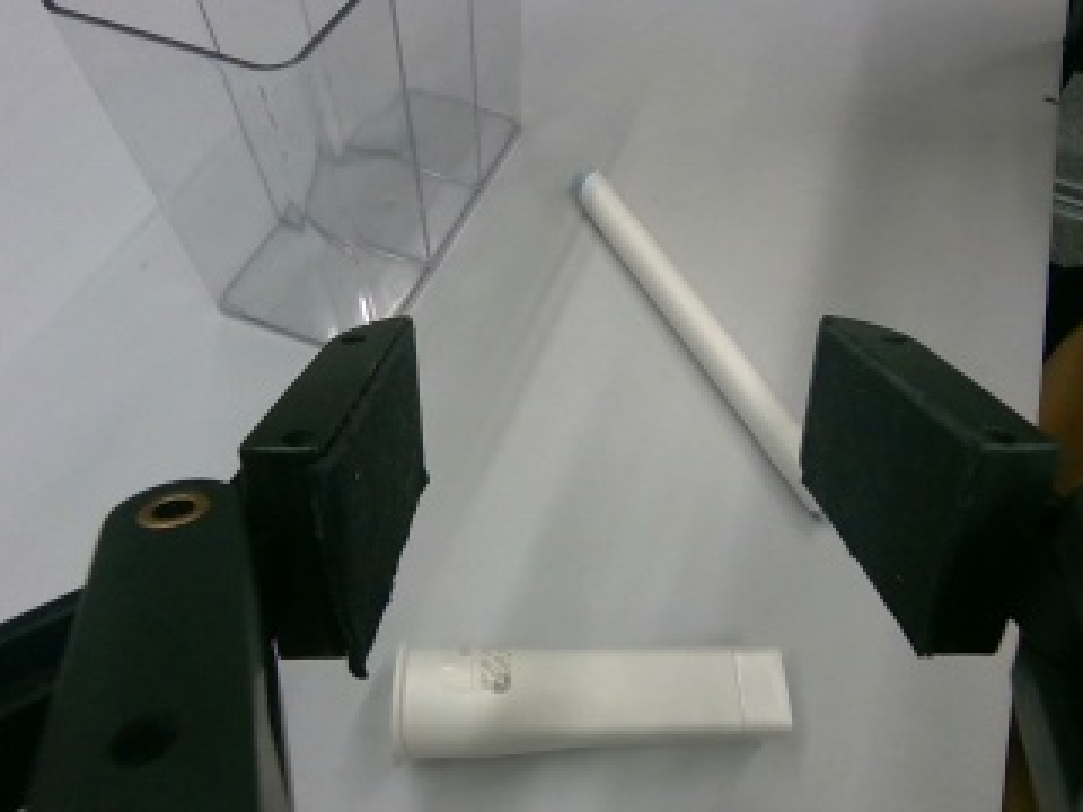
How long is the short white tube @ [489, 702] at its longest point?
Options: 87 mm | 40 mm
87 mm
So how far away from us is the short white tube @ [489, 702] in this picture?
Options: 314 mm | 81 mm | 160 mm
160 mm
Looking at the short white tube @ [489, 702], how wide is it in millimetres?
20 mm.
